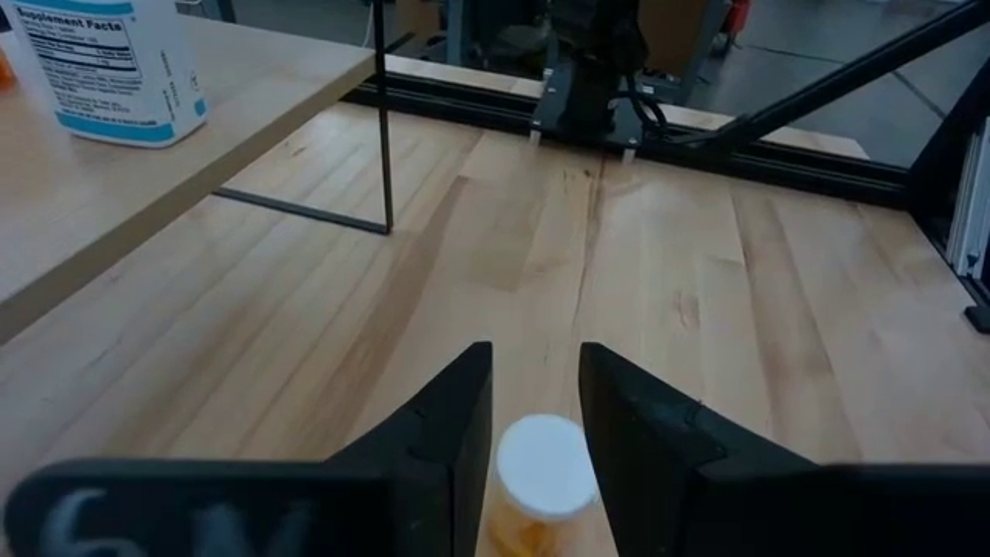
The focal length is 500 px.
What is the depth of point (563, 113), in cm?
57.7
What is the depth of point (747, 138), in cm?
53.4
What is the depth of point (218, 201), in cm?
43.2
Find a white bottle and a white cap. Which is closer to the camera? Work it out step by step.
White bottle: pixel (109, 47), depth ≈ 18.3 cm
White cap: pixel (545, 469), depth ≈ 20.4 cm
Depths: 18.3 < 20.4
Closer: white bottle
